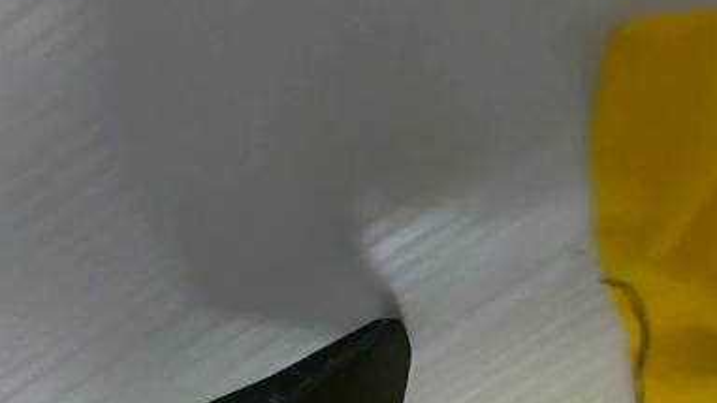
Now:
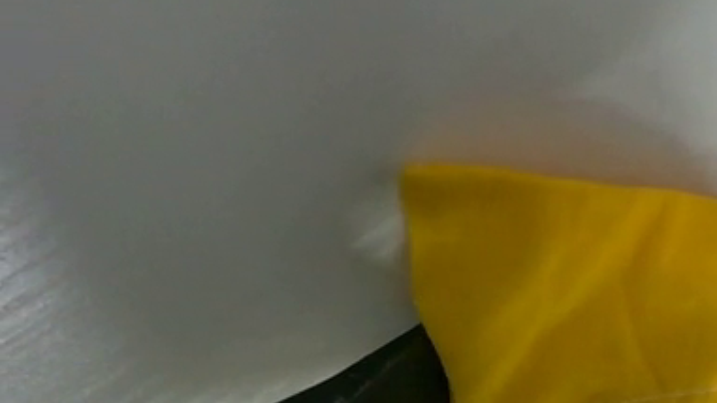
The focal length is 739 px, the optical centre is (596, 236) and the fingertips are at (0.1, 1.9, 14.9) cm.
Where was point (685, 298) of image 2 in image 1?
out of view
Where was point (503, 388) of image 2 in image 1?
[692, 221]
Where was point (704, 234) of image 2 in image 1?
out of view
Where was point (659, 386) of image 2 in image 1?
out of view
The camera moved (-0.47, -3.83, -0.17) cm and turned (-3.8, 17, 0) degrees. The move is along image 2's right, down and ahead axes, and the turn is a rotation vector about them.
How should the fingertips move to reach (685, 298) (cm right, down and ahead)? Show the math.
Match in image 1: out of view, so can't triangulate
Estimated depth ≈ 15.7 cm
Right of the camera = (x − centre x) × depth ÷ focal length = (685 − 596) × 15.7 ÷ 739 = 1.9 cm
Down from the camera = (y − centre y) × depth ÷ focal length = (298 − 236) × 15.7 ÷ 739 = 1.3 cm
From the fingertips = (right, down, depth) − fingertips = (1.9, 1.3, 15.7) − (0.1, 1.9, 14.9) = (1.8, -0.6, 0.8) cm
Is that point where the fingertips would close? maybe
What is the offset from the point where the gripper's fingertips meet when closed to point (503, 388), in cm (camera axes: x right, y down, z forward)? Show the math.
Match in image 1: (692, 221)
Lens distortion: small
With the camera's turn undone = (692, 221) rotated by (3.8, -17, 0) degrees = (471, 171)
Shift in y = 171 − 388 = -217 px
Pixels from centre = 171 − 236 = -65 px
Depth = (focal length × move down − pixels from centre × move ahead) ÷ shift = (739 × (-3.83) − (-65) × (-0.17)) ÷ (-217) = (-2830.37 − 11.05) ÷ (-217) = -2841.42 ÷ (-217) = 13.1 cm
Right of the camera = (x − centre x) × depth ÷ focal length = (503 − 596) × 13.1 ÷ 739 = -1.6 cm
Down from the camera = (y − centre y) × depth ÷ focal length = (388 − 236) × 13.1 ÷ 739 = 2.7 cm
From the fingertips = (right, down, depth) − fingertips = (-1.6, 2.7, 13.1) − (0.1, 1.9, 14.9) = (-1.7, 0.8, -1.8) cm
Is that point where the fingertips would close? yes
